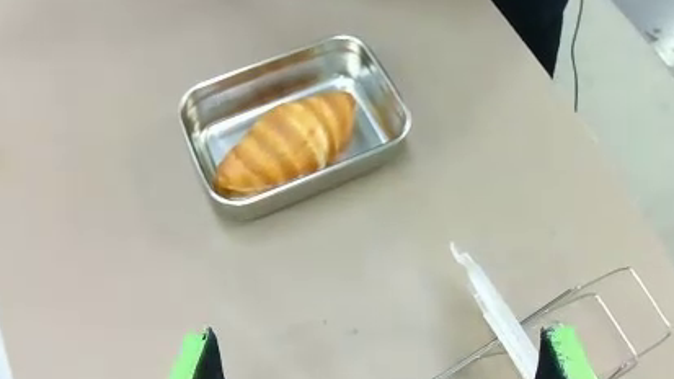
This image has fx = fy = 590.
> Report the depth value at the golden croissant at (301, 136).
Somewhere near 51.0 cm.
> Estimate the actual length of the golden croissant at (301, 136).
Probably 13.1 cm.
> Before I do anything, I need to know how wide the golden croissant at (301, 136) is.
Around 6.5 cm, I'd say.
